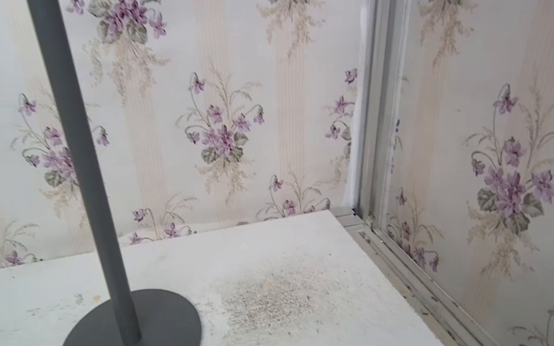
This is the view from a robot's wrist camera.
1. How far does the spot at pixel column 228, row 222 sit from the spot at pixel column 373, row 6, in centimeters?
A string stretched from the spot at pixel column 373, row 6 to the spot at pixel column 228, row 222 would measure 34.6 centimeters.
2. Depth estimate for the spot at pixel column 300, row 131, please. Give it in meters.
Relative to the camera, the spot at pixel column 300, row 131 sits at a depth of 0.576 meters.
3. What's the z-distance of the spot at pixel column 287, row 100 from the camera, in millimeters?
From where the picture was taken, the spot at pixel column 287, row 100 is about 555 millimeters away.
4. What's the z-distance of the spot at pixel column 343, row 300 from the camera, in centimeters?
The depth of the spot at pixel column 343, row 300 is 39.5 centimeters.
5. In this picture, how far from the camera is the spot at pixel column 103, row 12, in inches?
From where the picture was taken, the spot at pixel column 103, row 12 is about 17.9 inches away.
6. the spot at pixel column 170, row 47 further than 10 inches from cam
yes
